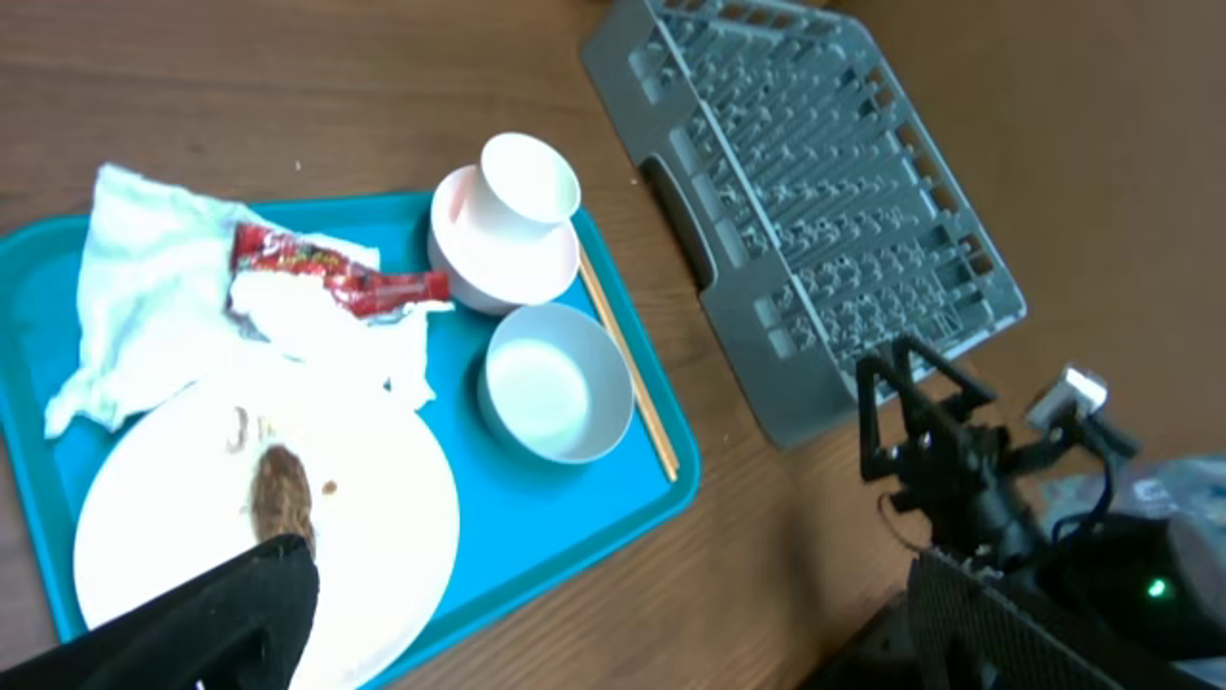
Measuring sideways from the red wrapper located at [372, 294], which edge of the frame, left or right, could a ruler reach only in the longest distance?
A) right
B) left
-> A
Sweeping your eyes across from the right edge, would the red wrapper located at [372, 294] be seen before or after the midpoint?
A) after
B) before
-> A
